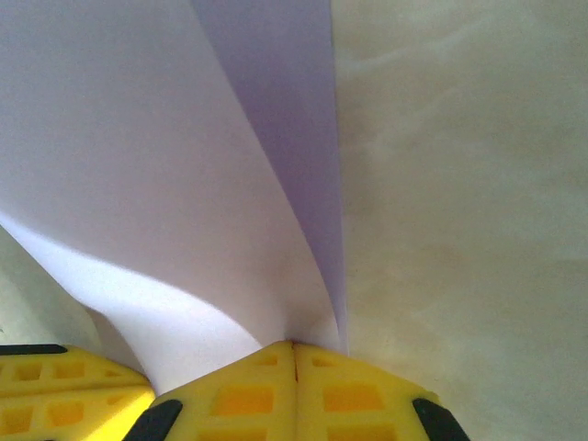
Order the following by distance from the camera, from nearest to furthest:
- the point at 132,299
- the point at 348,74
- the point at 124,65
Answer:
the point at 348,74, the point at 124,65, the point at 132,299

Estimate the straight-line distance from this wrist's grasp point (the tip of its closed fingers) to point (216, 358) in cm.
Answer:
2.6

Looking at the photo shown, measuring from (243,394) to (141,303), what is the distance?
0.056 meters

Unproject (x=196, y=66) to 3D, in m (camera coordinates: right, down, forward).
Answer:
(-0.020, -0.032, 0.073)

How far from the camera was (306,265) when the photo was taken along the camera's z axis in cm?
7.8

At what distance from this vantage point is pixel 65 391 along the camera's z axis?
117 mm

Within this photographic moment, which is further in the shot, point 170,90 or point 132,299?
point 132,299

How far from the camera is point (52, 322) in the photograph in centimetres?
14.7

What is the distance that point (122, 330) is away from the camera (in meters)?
0.123

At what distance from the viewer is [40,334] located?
15.7 centimetres

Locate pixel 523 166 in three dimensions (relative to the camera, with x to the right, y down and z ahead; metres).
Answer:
(0.034, -0.009, 0.053)

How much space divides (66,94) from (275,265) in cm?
7.1

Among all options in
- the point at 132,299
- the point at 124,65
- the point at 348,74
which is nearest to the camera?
the point at 348,74

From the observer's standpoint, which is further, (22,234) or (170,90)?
(22,234)

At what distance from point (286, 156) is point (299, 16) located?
0.024m

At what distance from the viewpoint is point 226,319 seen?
3.78 inches

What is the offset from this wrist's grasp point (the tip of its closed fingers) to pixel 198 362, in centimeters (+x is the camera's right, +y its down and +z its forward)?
(-2.9, 0.6, 1.6)

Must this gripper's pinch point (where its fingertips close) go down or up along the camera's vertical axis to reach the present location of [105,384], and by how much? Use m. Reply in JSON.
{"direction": "down", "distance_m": 0.020}

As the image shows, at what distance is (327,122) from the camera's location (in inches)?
2.54

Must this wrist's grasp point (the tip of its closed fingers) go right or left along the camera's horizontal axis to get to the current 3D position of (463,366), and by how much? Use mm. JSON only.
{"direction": "right", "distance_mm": 32}

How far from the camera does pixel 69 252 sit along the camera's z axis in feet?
0.394

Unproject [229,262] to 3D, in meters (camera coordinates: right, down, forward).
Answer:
(-0.016, 0.009, 0.088)

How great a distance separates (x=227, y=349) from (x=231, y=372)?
28 mm

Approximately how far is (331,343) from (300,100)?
0.173 ft

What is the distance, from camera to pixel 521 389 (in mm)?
65

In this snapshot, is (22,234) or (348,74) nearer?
(348,74)

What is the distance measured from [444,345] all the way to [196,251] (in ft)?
0.199
